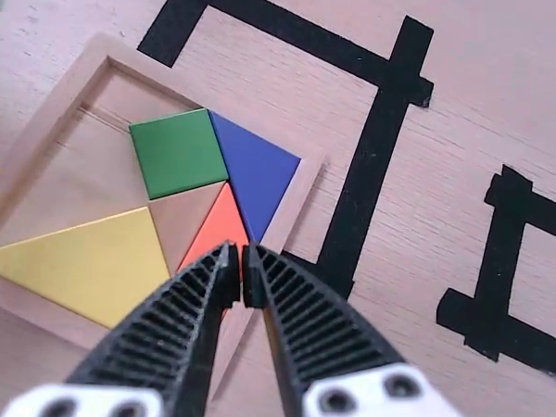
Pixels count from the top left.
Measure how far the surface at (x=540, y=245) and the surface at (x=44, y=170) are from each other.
24.2 cm
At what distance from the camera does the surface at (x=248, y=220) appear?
18.6 cm
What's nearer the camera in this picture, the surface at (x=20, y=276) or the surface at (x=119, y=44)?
the surface at (x=20, y=276)
